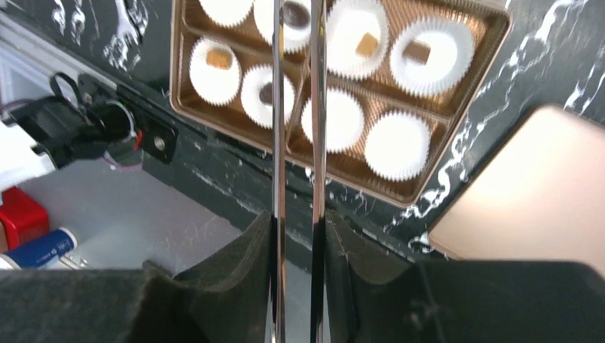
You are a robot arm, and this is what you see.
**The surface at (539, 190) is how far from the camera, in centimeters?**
about 33.0 centimeters

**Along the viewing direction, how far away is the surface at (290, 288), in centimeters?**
about 53.1 centimeters

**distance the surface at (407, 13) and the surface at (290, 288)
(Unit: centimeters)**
about 43.9 centimeters

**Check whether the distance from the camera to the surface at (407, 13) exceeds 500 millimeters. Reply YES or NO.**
NO

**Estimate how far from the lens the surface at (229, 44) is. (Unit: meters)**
about 0.344 meters

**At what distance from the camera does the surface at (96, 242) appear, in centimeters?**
about 70.6 centimeters

